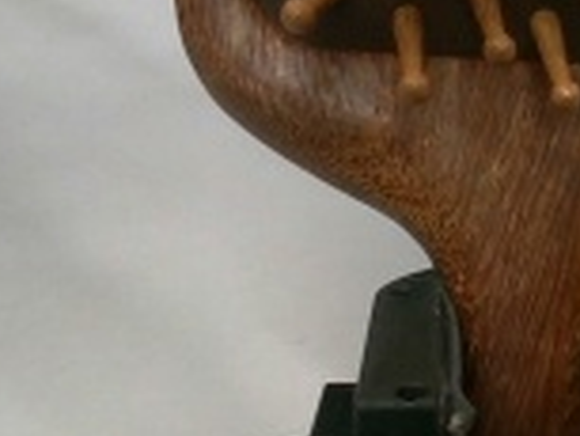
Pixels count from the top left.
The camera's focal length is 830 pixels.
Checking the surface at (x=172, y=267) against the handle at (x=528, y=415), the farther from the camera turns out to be the surface at (x=172, y=267).
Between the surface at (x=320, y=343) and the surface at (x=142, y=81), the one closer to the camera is the surface at (x=320, y=343).
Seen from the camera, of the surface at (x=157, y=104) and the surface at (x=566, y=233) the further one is the surface at (x=157, y=104).
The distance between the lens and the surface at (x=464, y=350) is 8.3 cm.
